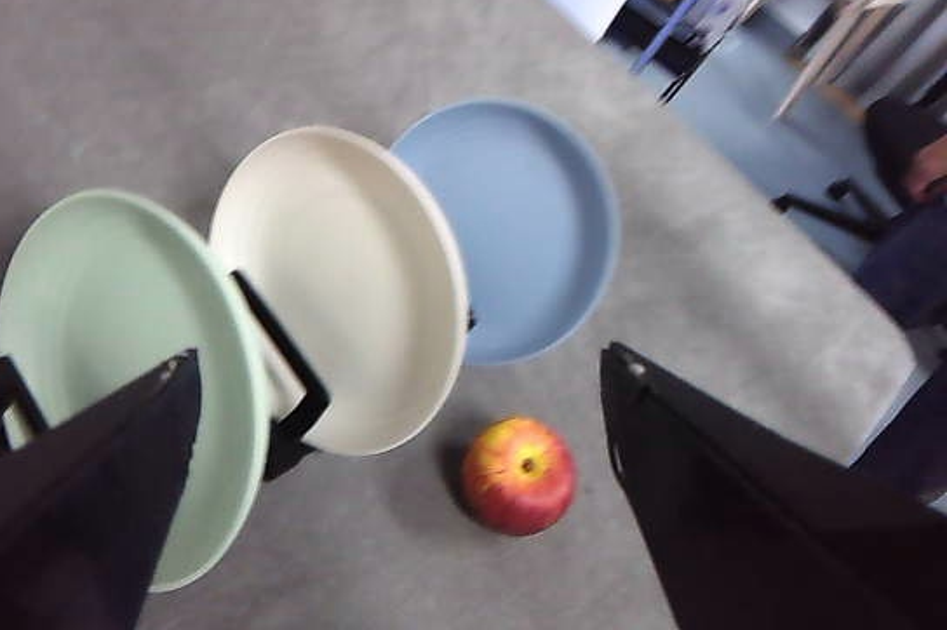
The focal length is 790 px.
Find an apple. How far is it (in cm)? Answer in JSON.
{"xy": [519, 465], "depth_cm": 51.3}
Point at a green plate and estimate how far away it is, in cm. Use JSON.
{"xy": [114, 286], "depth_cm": 42.8}
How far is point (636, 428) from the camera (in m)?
0.118
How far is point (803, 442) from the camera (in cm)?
70.8
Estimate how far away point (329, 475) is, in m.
0.521
